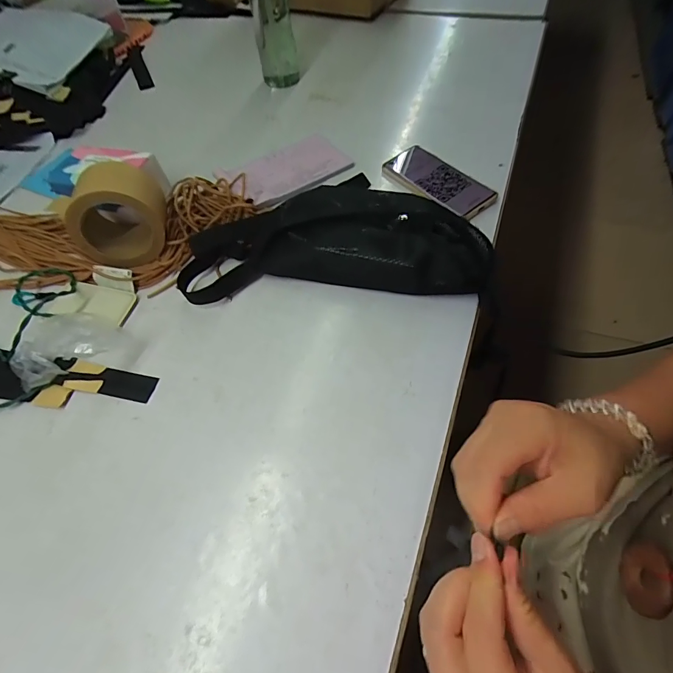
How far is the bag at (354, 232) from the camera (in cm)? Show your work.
Opposite edges: (189, 246), (485, 236)
Actual span parallel to the image plane ≈ 37.1 cm
Span in the image = √((485 − 189)² + (246 − 236)²) = 296 px
Focal length ≈ 380 px
Depth = focal length × actual span / span in the image = 380 × 37.1 / 296 = 47.6 cm
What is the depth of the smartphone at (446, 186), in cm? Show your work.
Opposite edges: (394, 156), (483, 209)
Actual span parallel to the image plane ≈ 15.3 cm
Span in the image = √((483 − 394)² + (209 − 156)²) = 104 px
Depth = focal length × actual span / span in the image = 380 × 15.3 / 104 = 55.9 cm
